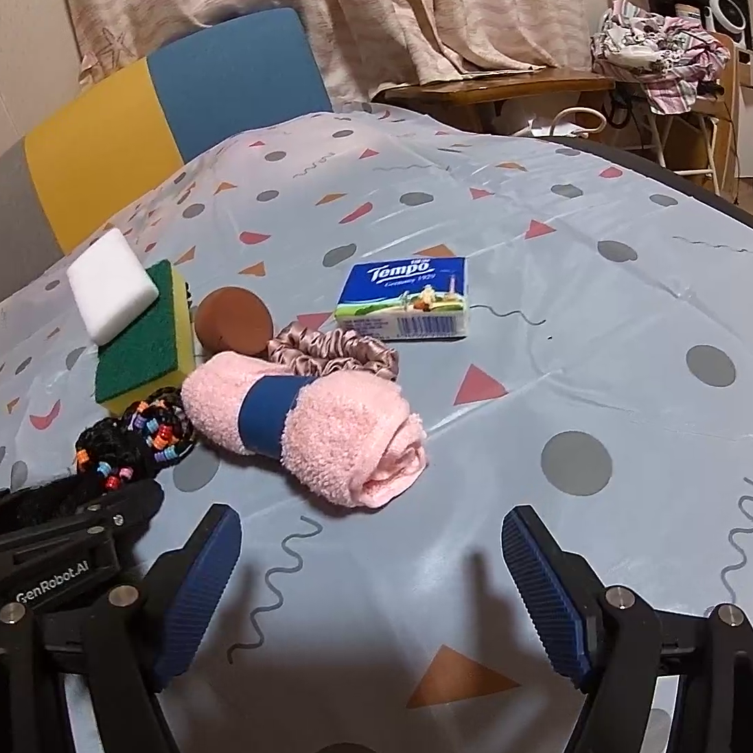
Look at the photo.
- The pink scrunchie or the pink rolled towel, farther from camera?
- The pink scrunchie.
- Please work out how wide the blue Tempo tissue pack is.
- Around 7.2 centimetres.
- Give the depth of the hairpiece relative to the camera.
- Around 20.0 centimetres.
